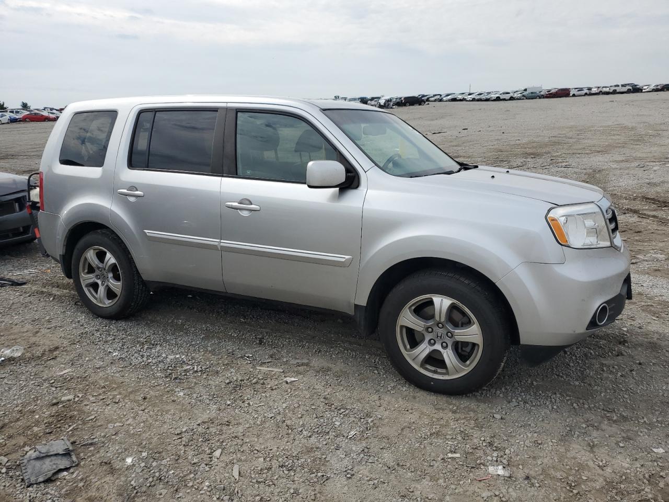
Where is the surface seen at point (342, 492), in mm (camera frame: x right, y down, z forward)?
(40, 1193, 2807)

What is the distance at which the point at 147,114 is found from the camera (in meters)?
4.73

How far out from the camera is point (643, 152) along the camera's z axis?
15.9 m

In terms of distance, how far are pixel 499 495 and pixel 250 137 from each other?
2902 millimetres

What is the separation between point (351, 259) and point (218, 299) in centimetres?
226

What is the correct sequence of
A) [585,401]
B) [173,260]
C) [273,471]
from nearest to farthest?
[273,471]
[585,401]
[173,260]

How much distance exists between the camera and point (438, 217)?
3500 mm

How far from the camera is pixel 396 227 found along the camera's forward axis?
361 centimetres

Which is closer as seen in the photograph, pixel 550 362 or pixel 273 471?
pixel 273 471

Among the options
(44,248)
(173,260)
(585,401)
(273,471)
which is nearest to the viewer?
(273,471)

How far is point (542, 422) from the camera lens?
3.40 m

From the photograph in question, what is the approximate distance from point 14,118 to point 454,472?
58666 millimetres

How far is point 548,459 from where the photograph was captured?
9.95 feet

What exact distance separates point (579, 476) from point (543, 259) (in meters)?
1.16

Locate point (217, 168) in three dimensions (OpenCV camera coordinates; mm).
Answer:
(-883, -622, 4297)

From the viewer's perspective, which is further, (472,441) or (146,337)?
(146,337)

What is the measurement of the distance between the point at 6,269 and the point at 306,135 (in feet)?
15.8

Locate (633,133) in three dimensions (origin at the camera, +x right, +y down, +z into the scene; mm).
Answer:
(11272, -4440, 21422)

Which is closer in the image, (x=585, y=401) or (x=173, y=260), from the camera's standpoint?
(x=585, y=401)

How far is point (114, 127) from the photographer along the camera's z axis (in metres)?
4.82

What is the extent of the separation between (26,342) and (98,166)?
1.57 m

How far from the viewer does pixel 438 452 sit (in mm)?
3123

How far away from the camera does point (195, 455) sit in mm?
3109
